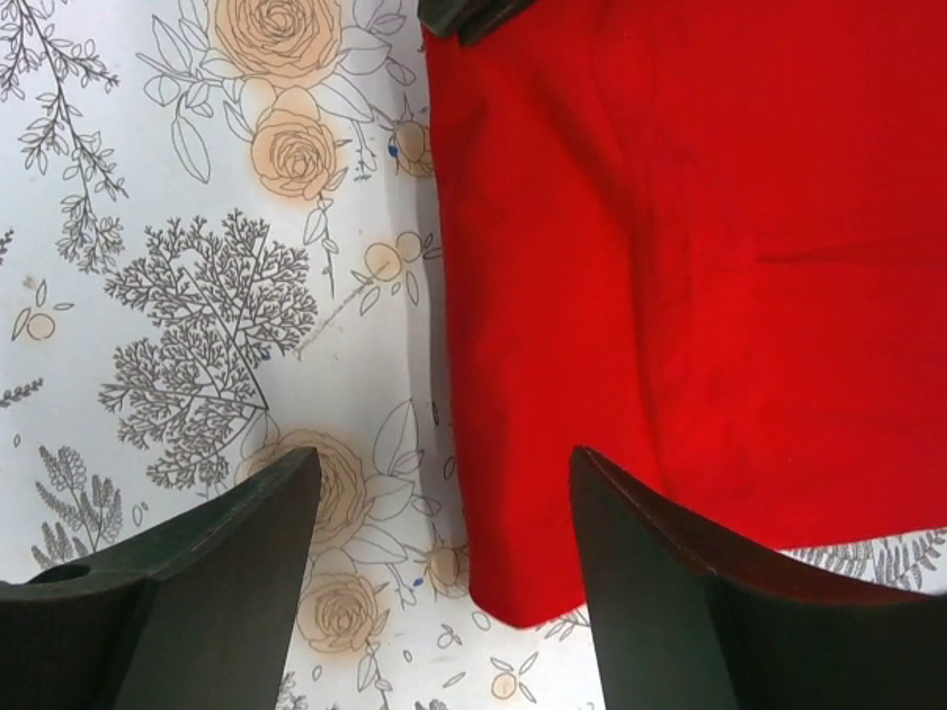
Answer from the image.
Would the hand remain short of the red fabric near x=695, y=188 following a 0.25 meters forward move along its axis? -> nope
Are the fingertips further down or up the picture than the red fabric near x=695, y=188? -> In the picture, the fingertips appear further down.
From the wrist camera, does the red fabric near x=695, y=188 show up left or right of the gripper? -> Right, as far as I can tell.
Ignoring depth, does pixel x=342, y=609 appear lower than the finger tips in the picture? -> Yep.
